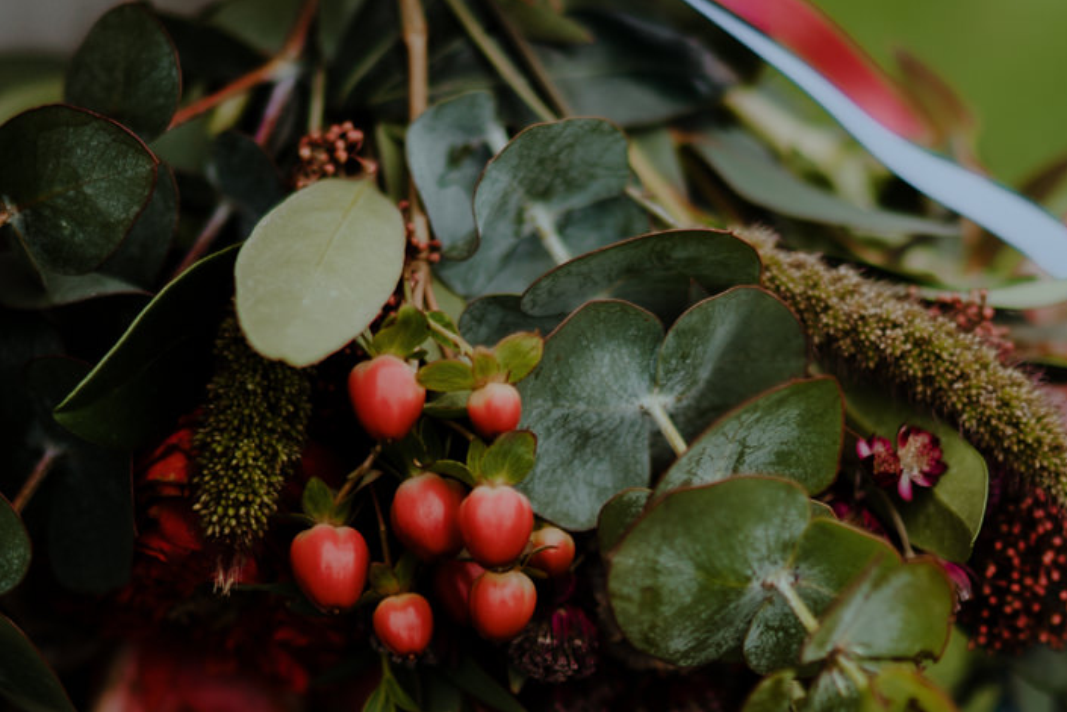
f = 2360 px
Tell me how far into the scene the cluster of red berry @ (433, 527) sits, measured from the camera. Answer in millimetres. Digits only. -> 414
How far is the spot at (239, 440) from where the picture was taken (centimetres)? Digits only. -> 41.8
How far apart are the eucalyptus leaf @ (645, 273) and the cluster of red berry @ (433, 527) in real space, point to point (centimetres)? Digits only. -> 6.4
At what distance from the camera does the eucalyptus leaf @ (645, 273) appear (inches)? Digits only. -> 17.1
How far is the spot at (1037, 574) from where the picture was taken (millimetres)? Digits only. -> 439
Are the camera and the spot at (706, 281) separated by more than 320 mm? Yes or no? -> Yes
